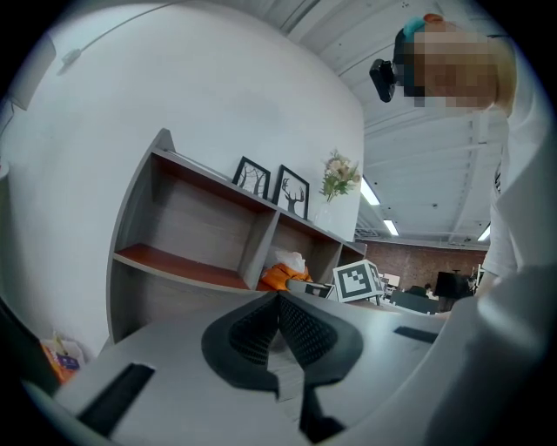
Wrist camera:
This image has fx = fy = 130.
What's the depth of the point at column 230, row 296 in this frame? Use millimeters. Close to 384 mm.
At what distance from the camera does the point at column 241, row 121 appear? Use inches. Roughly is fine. Roughly 16 in.
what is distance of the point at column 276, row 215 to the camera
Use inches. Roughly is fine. The depth is 13 in.
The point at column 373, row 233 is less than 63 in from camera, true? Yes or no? no
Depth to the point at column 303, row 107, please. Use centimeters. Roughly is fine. Approximately 57 cm.
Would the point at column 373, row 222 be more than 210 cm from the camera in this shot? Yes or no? yes
